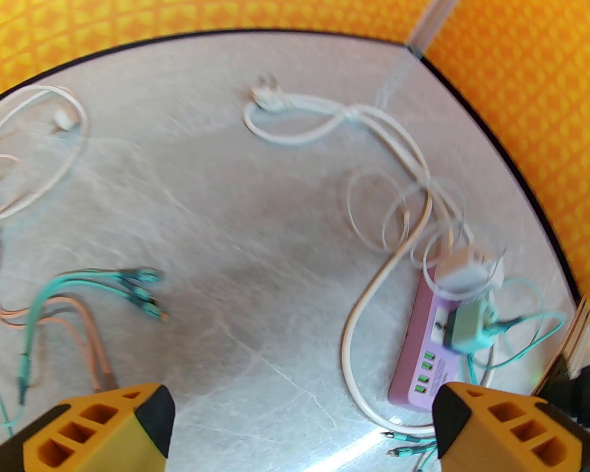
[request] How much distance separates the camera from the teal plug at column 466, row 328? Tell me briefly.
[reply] 0.223 meters.
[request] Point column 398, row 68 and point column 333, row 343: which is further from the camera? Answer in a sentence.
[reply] Point column 398, row 68 lies farther out.
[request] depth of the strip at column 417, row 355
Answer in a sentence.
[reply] It's 0.238 meters away.
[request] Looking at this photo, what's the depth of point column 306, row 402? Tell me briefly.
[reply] About 0.226 meters from the camera.
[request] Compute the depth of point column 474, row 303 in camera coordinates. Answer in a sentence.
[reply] Its depth is about 0.228 meters.
